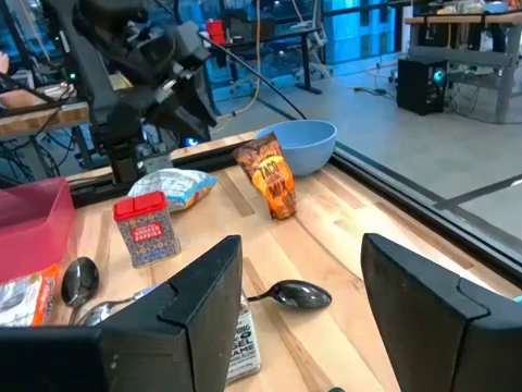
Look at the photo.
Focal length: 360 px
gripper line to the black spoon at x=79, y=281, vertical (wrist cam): 193 millimeters down.
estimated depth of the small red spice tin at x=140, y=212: 440 millimeters.
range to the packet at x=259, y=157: 510 millimeters.
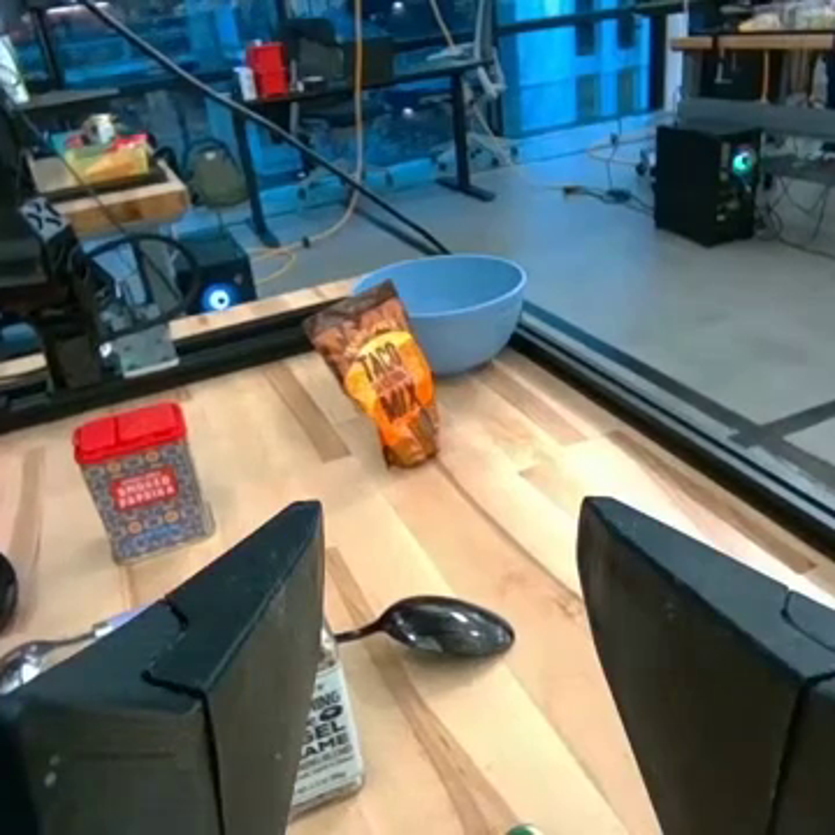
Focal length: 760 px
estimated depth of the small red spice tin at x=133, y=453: 444 millimeters.
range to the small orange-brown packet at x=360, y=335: 509 millimeters.
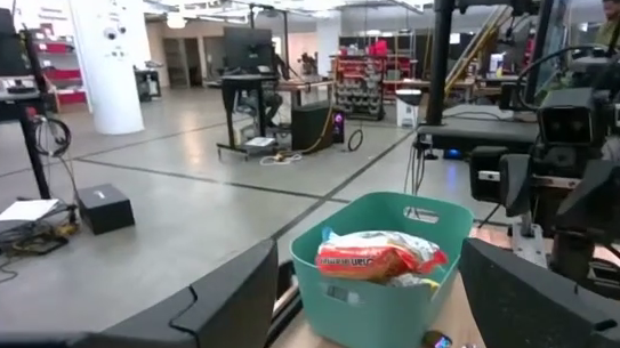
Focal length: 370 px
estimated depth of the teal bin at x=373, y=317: 407 millimeters.
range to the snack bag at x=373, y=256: 364 millimeters.
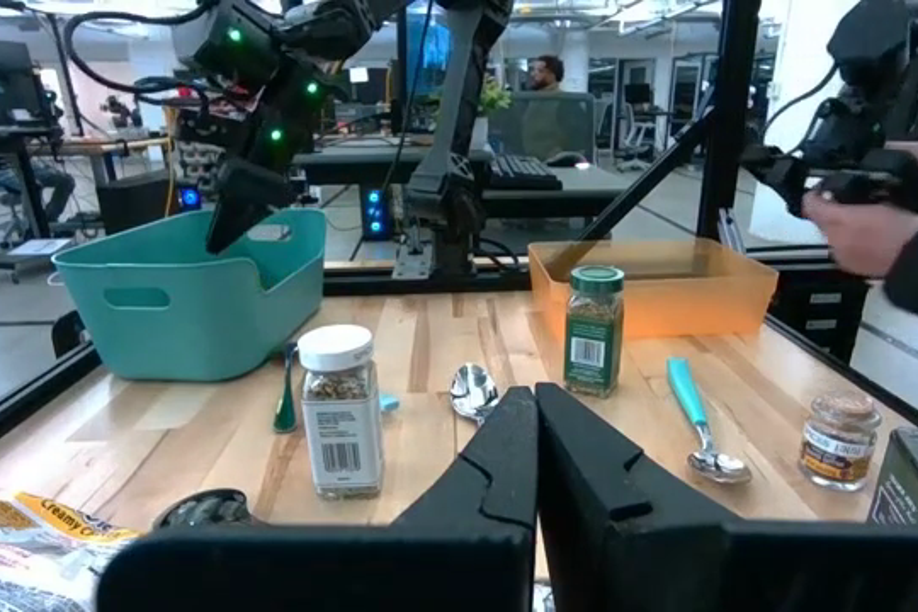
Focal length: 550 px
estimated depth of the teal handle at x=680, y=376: 483 millimeters.
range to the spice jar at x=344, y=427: 341 millimeters.
